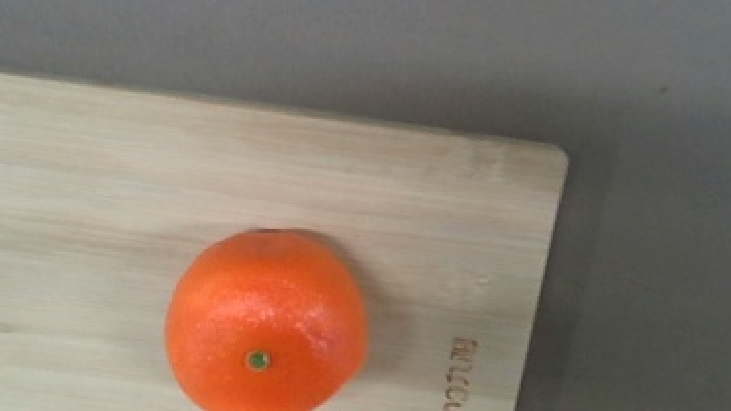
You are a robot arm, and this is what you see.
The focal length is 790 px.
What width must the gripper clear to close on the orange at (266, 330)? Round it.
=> 7cm wide.
